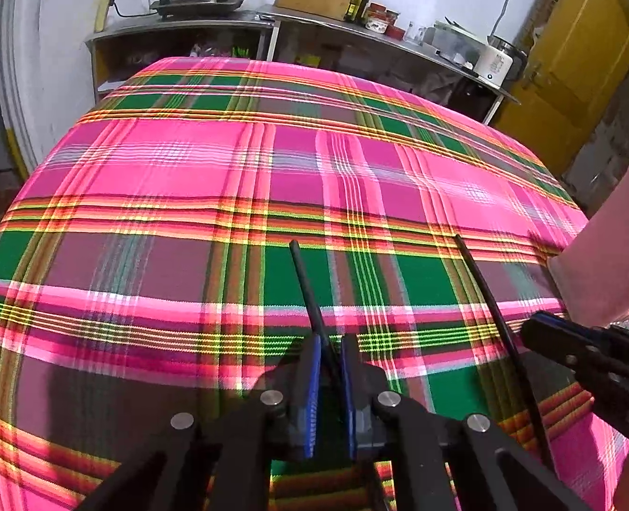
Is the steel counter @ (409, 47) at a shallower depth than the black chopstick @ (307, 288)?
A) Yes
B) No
B) No
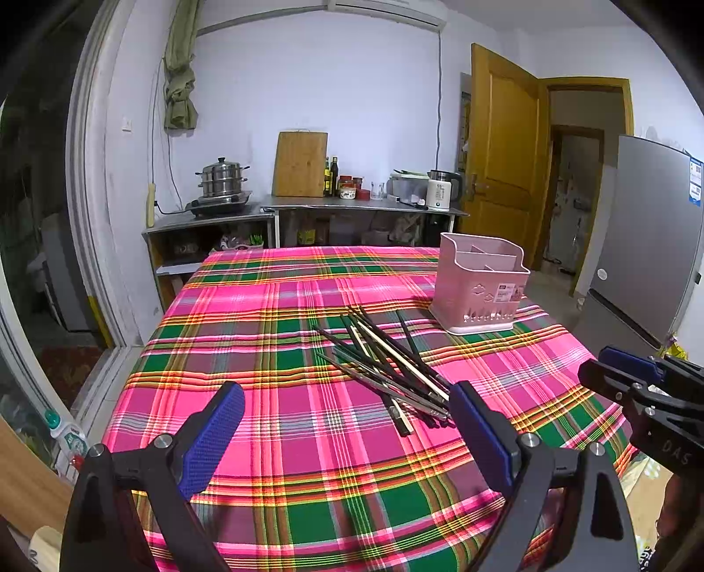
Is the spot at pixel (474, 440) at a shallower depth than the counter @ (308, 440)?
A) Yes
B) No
A) Yes
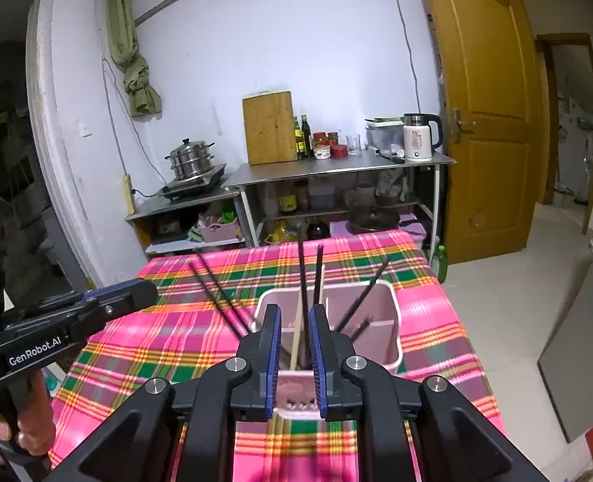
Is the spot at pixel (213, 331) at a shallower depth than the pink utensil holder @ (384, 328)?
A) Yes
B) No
B) No
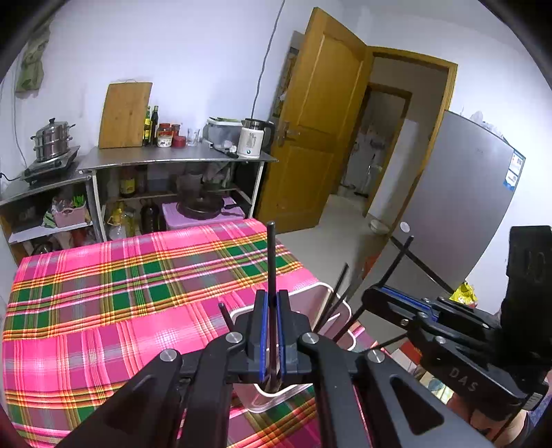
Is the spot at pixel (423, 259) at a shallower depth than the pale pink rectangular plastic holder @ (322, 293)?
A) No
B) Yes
A) No
